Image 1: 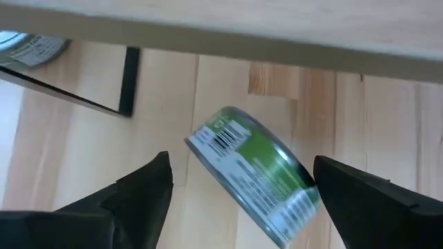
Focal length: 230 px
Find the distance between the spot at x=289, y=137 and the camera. 0.189 metres
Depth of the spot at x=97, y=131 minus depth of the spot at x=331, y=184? 0.087 metres
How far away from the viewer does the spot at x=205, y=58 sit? 0.192 metres
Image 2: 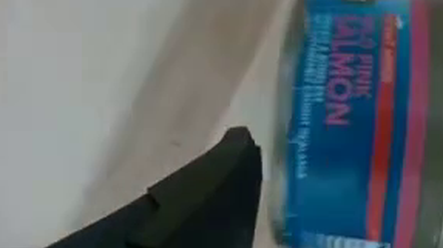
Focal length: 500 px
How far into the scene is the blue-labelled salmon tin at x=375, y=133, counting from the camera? 0.112 metres
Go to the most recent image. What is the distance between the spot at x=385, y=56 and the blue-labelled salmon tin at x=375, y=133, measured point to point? 0.019 metres
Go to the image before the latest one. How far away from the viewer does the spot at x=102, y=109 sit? 0.178 metres
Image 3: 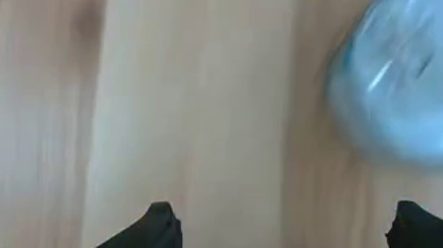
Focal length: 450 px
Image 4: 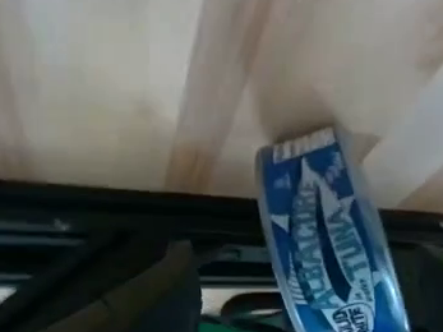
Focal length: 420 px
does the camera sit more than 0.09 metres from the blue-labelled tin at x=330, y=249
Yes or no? Yes
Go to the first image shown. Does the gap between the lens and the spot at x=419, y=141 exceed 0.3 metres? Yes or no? No
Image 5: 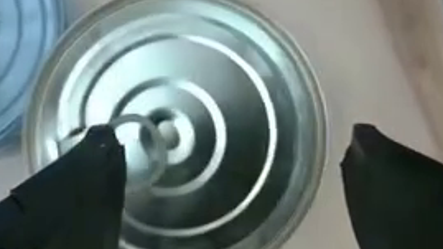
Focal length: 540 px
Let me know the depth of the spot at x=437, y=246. 0.077 metres
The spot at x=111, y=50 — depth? 0.152 metres
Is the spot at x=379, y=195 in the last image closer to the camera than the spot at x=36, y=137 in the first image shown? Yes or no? Yes
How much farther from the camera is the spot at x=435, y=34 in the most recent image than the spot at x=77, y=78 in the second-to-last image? 0.040 metres
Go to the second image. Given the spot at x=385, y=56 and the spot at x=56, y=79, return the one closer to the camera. The spot at x=385, y=56
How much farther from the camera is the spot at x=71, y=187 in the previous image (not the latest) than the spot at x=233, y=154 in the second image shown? 0.100 metres
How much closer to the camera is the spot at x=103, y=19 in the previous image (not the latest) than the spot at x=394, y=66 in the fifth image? 0.056 metres
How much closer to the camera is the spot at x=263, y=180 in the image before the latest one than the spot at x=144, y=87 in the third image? 0.053 metres
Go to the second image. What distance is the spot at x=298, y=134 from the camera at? 0.117 metres
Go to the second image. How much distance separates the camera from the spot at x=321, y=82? 0.116 metres
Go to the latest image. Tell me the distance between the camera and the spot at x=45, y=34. 0.153 metres
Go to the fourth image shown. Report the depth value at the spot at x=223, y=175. 0.194 metres
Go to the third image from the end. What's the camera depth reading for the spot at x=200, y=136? 0.206 metres
